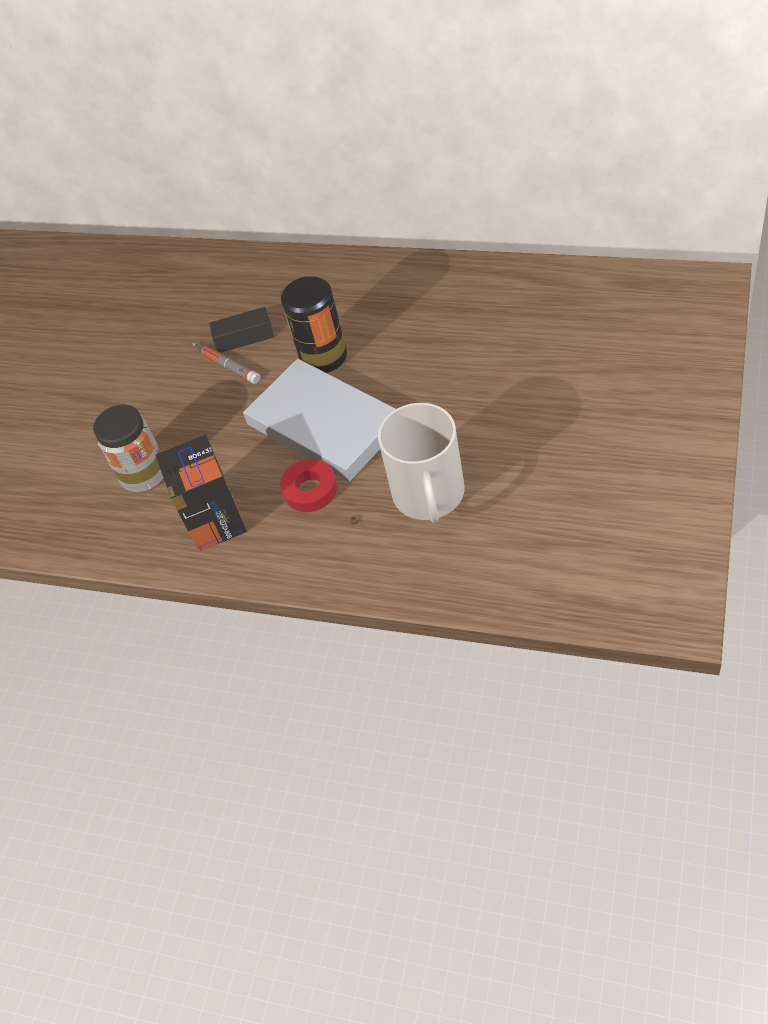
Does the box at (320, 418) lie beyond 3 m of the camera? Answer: No.
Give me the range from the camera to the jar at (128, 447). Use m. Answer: About 1.37 m.
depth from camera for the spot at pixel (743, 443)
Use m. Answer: About 2.34 m.
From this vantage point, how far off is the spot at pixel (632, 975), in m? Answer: About 1.78 m.
